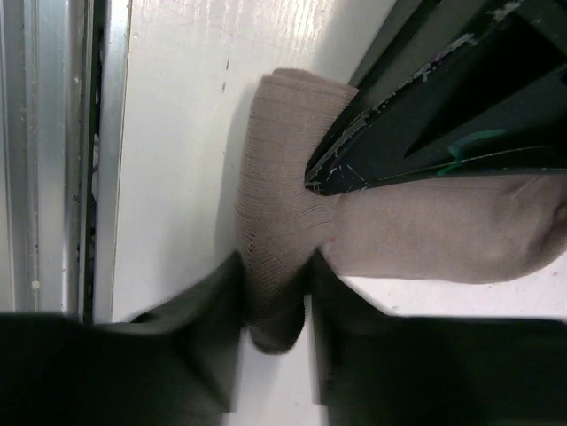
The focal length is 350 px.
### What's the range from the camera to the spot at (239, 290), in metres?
approx. 0.108 m

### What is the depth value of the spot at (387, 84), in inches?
approx. 3.7 in

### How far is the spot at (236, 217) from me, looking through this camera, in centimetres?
approx. 12.2 cm

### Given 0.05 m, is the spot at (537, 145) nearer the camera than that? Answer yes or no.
no

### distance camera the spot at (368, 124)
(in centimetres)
approx. 10.2 cm

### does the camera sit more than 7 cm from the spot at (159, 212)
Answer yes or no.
yes

